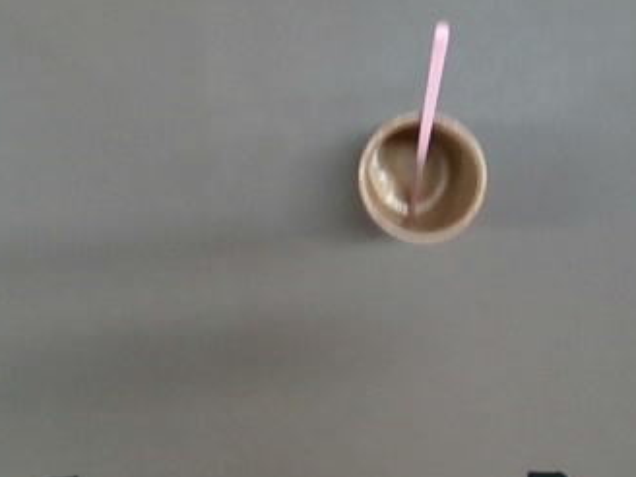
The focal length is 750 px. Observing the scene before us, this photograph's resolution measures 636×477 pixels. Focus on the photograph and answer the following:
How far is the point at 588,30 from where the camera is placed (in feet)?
1.89

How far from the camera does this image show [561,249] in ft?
1.97

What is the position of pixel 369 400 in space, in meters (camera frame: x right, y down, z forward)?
(0.043, 0.134, 0.625)

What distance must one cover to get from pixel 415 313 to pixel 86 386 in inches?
11.05

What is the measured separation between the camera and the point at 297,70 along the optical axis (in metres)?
0.59

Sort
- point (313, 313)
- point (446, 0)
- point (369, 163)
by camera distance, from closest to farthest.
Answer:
point (369, 163) < point (446, 0) < point (313, 313)

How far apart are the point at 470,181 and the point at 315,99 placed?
6.07 inches

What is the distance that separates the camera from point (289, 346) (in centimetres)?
62.3

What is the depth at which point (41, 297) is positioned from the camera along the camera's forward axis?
631mm

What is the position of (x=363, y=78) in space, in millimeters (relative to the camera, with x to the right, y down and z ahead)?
(36, -127, 591)

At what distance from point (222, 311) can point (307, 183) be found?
127mm

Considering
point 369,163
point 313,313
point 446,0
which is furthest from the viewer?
point 313,313

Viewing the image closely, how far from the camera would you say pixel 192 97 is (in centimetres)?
60.2

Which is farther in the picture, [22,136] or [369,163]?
[22,136]

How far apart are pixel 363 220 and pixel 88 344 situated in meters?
0.25

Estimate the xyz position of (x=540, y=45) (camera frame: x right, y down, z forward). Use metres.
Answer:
(0.175, -0.152, 0.579)

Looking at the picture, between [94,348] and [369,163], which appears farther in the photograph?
[94,348]

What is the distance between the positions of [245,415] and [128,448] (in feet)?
0.34

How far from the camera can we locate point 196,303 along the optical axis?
0.62m

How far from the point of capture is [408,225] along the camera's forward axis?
1.723 ft

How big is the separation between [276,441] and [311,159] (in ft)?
0.77

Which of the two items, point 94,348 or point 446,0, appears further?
point 94,348

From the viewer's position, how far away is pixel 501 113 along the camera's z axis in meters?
0.59
